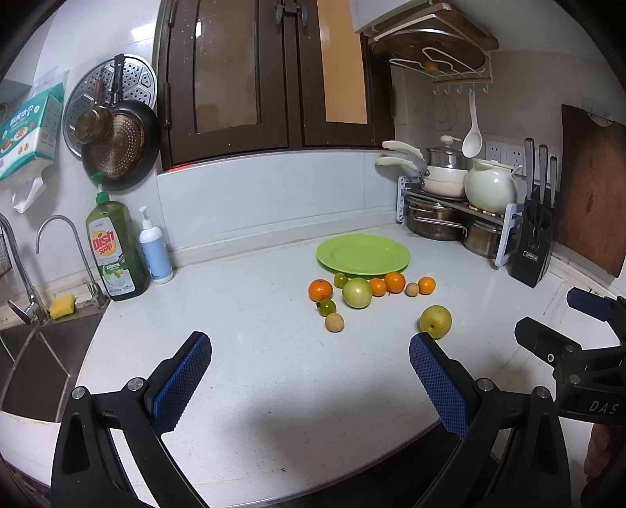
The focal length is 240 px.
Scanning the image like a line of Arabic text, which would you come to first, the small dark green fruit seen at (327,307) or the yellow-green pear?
The yellow-green pear.

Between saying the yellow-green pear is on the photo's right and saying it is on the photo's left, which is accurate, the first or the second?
The first.

